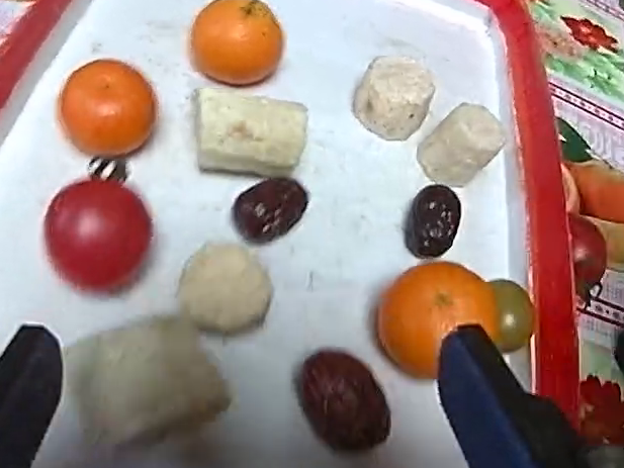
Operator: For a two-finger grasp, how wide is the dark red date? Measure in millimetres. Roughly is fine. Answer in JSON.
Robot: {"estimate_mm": 22}
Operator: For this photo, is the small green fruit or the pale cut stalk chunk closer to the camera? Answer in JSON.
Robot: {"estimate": "pale cut stalk chunk"}
